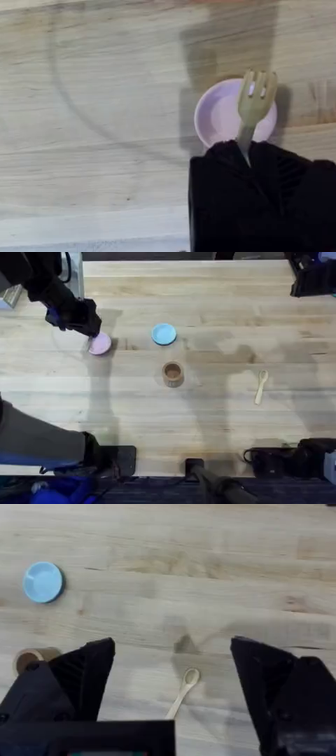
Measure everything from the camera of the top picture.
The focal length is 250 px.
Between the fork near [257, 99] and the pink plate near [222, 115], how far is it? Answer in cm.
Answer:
6.1 centimeters
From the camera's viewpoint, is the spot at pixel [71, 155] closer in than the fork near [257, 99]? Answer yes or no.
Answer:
no
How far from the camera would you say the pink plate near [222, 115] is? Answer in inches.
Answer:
9.8 inches
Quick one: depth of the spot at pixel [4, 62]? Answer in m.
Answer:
0.253 meters
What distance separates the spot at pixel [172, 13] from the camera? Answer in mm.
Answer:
223 millimeters
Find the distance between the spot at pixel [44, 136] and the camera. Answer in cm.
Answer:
28.2 centimeters
